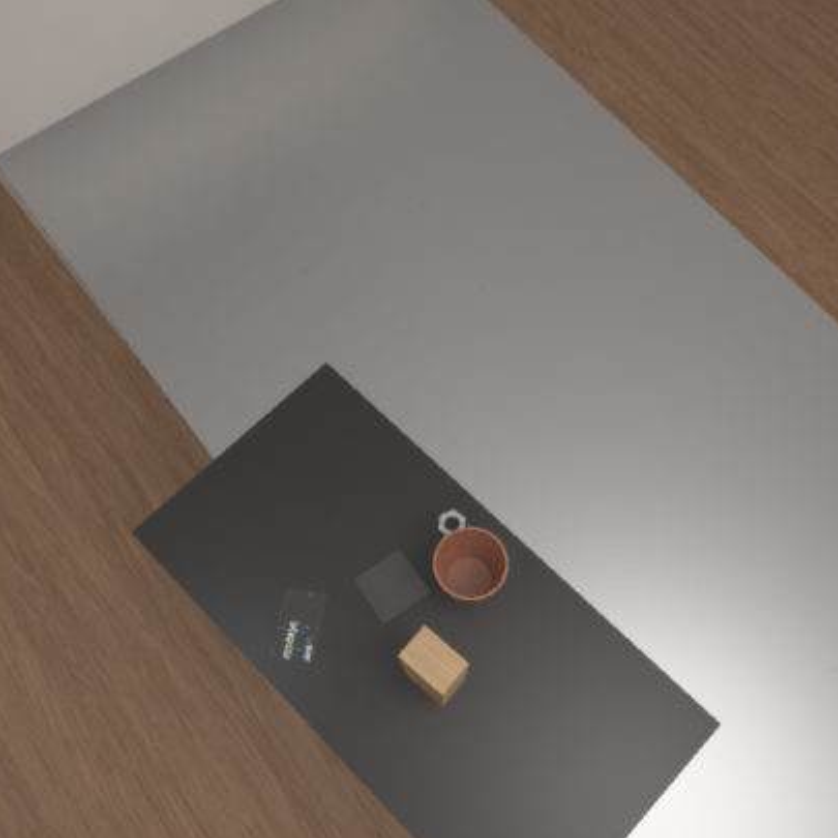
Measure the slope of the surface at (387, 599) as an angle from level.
roughly 0 deg
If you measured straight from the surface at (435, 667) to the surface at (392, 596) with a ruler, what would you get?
roughly 21.4 cm
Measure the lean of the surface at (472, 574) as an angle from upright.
roughly 89 deg
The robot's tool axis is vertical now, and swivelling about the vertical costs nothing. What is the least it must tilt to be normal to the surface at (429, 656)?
roughly 0 deg
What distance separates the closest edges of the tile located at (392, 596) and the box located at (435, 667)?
roughly 5.4 cm
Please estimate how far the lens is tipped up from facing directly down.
roughly 24 deg
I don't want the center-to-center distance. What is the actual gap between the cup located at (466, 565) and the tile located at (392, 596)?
roughly 2.0 cm
